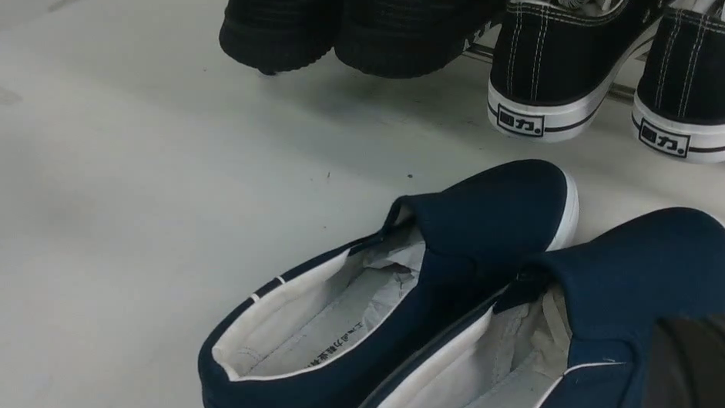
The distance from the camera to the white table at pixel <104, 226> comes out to 49 cm.
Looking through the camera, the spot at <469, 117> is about 55 cm away.
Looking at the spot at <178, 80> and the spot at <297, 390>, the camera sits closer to the spot at <297, 390>.
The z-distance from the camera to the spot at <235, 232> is 47 cm.
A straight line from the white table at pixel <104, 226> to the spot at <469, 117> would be 28 cm long.
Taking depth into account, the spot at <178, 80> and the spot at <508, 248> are 39 cm apart.
